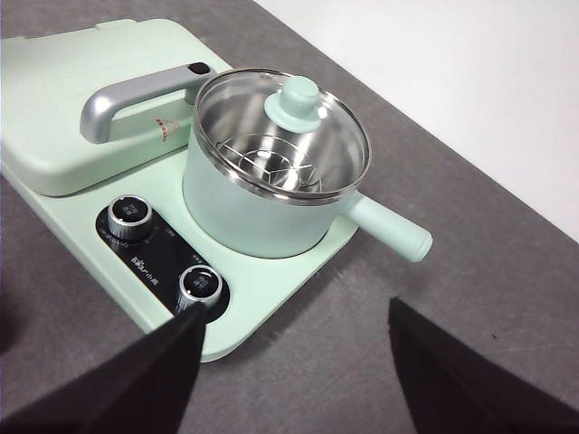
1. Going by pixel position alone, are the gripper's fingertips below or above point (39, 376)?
above
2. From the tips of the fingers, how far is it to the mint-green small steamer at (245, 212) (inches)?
8
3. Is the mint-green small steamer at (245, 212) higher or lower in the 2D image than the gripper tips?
higher
